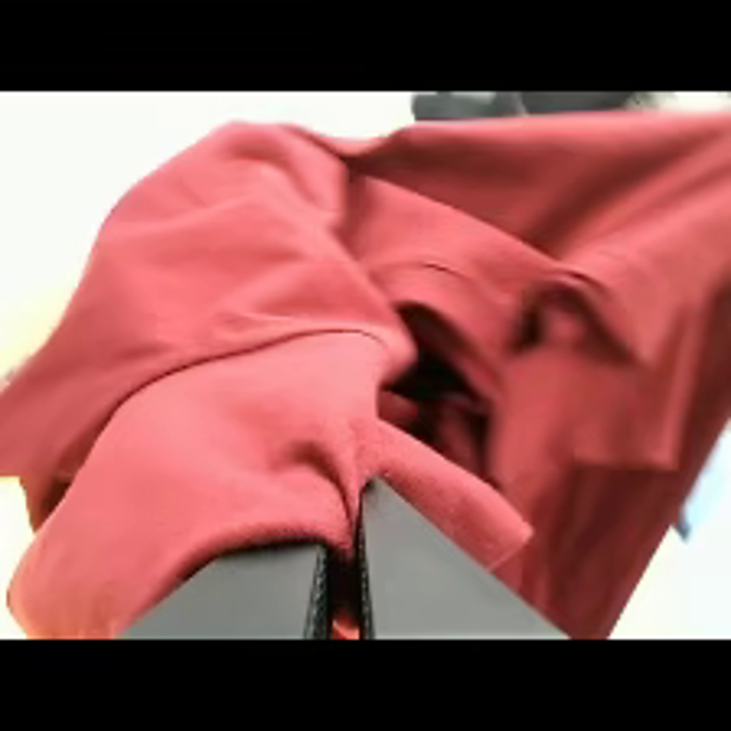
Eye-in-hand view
Q: Tell me how far into the scene point [657, 618] sits, measured from the camera.
(a) 751.2 cm
(b) 177.6 cm
(c) 365.2 cm
(d) 86.3 cm
A: (d)
Q: What's the camera depth reading for point [699, 611]?
(a) 59.7 cm
(b) 40.2 cm
(c) 88.6 cm
A: (c)
Q: Give me the direct distance from point [699, 611] to point [690, 559].
(a) 3.3 cm
(b) 7.0 cm
(c) 14.9 cm
(d) 31.8 cm
A: (b)
